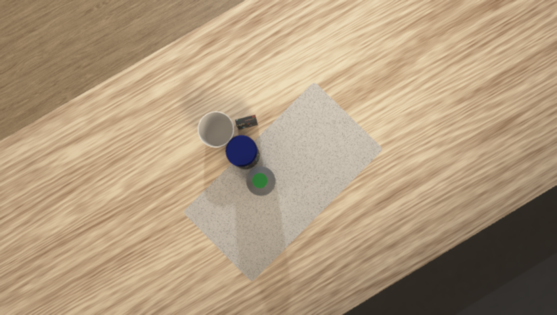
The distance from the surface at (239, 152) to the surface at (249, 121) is 4 inches.
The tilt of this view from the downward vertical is 4°.
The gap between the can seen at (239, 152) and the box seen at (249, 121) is 1 inch.
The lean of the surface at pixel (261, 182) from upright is 90°.
